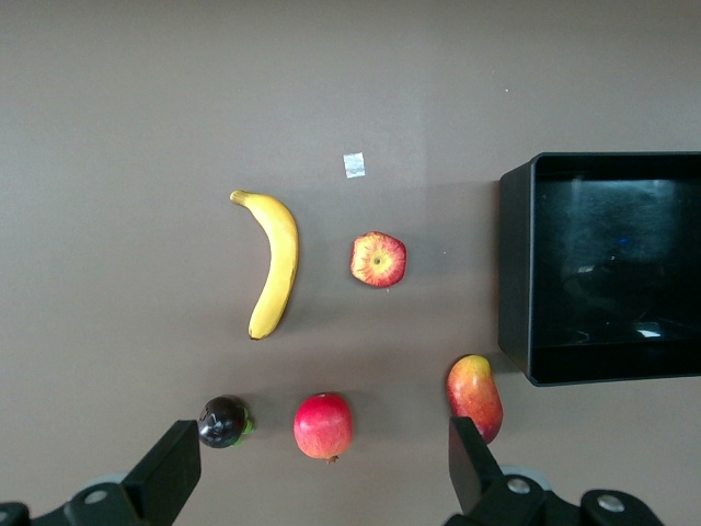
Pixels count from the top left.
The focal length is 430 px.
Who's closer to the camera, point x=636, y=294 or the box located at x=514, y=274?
The box located at x=514, y=274
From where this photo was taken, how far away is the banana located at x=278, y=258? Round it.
Approximately 52 cm
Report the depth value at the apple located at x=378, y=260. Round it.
Approximately 50 cm
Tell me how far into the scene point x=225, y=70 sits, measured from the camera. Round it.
Approximately 53 cm
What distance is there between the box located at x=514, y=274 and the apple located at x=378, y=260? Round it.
Approximately 16 cm
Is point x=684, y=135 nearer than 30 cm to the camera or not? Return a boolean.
False
